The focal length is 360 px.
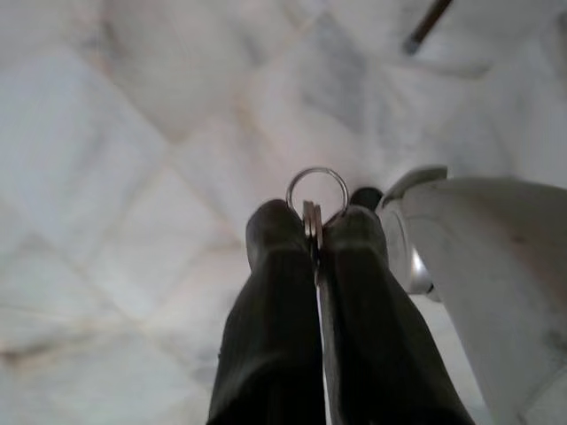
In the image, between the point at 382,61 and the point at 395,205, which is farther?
the point at 382,61

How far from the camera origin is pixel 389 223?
293mm

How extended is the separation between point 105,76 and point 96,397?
66.8 cm

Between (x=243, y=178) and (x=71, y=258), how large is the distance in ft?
1.26

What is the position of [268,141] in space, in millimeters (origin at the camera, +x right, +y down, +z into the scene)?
(-27, -124, 610)

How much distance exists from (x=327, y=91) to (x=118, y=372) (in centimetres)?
69.3

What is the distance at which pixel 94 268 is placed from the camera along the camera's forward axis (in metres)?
0.69

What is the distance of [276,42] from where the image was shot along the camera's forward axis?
0.59m

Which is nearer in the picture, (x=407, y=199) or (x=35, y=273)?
(x=407, y=199)

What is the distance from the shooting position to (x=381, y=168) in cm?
60.2

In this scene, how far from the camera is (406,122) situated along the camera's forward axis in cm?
58.7

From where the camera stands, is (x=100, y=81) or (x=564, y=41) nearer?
(x=564, y=41)

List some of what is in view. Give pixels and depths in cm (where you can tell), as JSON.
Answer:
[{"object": "marble floor", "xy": [107, 159], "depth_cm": 64.5}, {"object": "keys", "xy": [316, 199]}]

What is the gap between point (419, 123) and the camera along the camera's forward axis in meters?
0.58

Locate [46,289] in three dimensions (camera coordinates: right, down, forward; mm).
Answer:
(-488, 155, 726)

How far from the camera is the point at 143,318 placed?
0.69 meters

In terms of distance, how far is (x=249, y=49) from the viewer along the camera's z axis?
0.60 m

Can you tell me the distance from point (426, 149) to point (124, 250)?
0.57 meters
